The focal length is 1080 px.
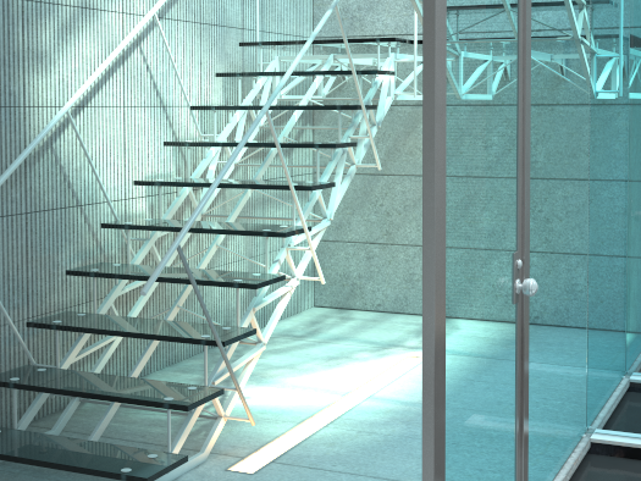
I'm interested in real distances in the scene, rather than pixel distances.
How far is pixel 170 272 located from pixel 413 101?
8.22 feet

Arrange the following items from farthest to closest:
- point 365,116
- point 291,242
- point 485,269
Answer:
1. point 365,116
2. point 291,242
3. point 485,269

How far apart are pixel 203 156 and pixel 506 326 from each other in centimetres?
265

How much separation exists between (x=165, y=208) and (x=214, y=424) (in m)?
1.45

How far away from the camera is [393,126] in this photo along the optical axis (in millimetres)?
6232

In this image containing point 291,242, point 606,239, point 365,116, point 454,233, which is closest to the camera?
point 454,233

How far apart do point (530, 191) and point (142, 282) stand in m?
1.92

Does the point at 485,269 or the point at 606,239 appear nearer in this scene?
the point at 485,269

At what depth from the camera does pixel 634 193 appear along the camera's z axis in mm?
3892

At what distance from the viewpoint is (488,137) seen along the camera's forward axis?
107 inches

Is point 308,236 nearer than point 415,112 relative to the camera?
Yes

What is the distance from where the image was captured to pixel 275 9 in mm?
5917

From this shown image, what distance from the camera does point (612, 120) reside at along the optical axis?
389 centimetres

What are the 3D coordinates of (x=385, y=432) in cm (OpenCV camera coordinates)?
(24, 71, 408)

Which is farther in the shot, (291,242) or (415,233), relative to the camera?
(415,233)

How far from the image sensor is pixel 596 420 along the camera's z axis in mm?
4050

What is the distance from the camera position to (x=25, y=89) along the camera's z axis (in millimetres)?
4056

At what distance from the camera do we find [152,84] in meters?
4.84

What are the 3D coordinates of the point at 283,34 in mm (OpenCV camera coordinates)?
(-206, -1158, 6027)

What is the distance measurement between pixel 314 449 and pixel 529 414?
0.95 m

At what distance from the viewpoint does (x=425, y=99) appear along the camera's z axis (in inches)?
90.1

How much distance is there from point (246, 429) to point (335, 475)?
61 cm

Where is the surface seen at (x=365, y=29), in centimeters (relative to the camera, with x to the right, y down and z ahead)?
(26, -123, 623)
